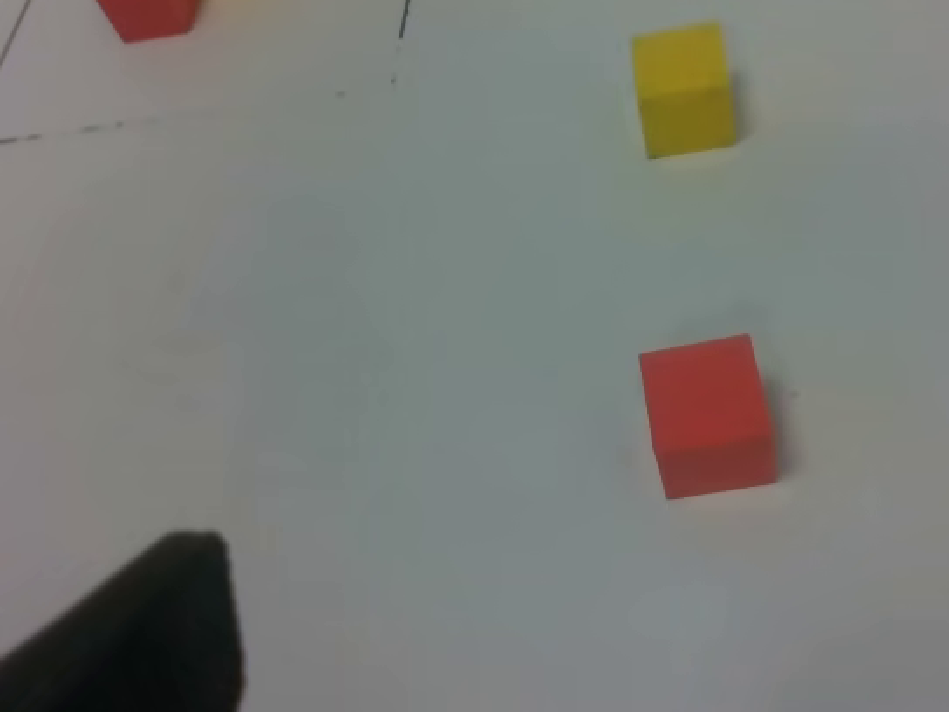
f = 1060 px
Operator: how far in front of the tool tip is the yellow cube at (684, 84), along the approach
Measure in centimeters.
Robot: 35.6 cm.
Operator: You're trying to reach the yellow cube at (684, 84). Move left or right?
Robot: Right.
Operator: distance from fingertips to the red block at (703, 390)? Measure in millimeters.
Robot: 255 mm.
